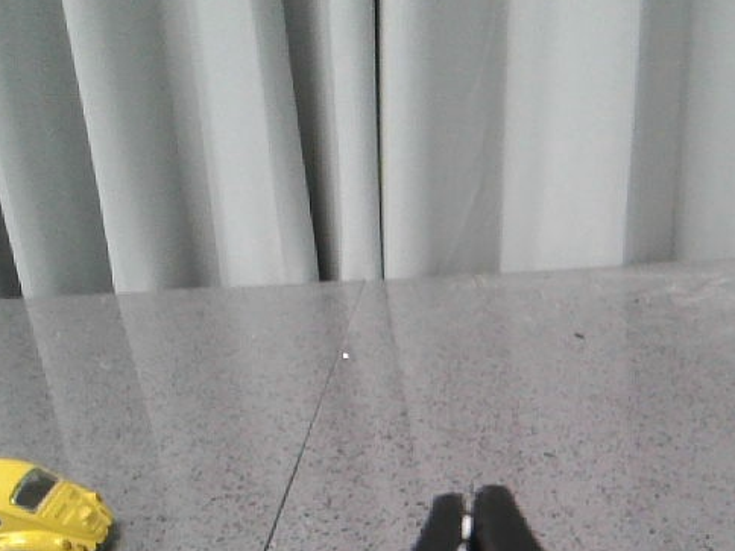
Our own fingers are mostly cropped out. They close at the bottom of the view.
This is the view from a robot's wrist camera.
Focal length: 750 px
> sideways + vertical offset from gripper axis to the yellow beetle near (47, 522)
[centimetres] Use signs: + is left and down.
[+16.2, +9.3]
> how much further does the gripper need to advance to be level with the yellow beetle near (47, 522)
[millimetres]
143
